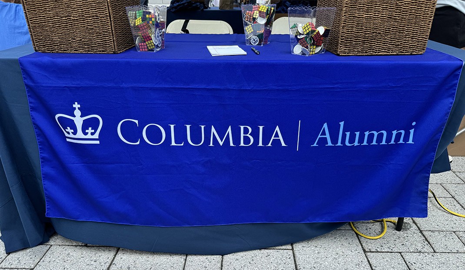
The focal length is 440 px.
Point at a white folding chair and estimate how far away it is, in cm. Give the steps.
Position in the image: (200, 26)
Opposite edges: (166, 27), (232, 28)
Size in pixels = √((232 - 166)² + (28 - 27)²) = 66 px
Real size ≈ 43.5 cm
Distance = focal length · real size / size in pixels = 440 · 43.5 / 66 = 290.0 cm
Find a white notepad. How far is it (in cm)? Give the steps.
Position in the image: (226, 50)
Opposite edges: (206, 48), (246, 52)
Size in pixels = √((246 - 206)² + (52 - 48)²) = 40 px
Real size ≈ 16.6 cm
Distance = focal length · real size / size in pixels = 440 · 16.6 / 40 = 182.6 cm
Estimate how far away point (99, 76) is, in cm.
170.4
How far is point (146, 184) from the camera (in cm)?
186.3
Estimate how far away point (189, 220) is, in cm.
190.8
